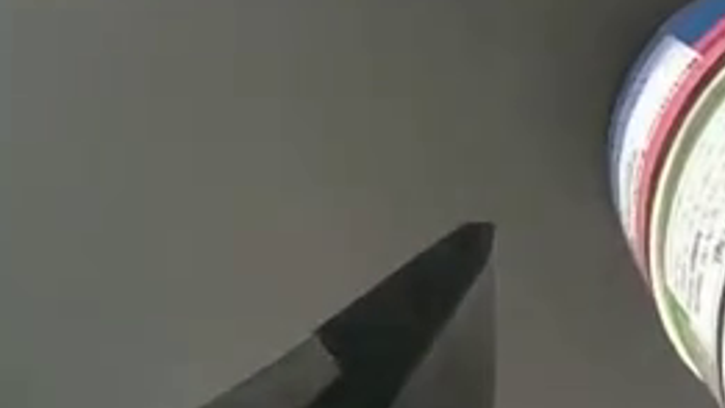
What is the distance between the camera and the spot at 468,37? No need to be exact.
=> 175 mm.
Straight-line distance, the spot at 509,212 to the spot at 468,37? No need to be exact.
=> 39 mm.
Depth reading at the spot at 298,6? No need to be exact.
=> 172 mm.
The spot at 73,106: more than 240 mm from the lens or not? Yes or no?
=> No.
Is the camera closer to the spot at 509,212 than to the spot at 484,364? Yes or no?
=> No.
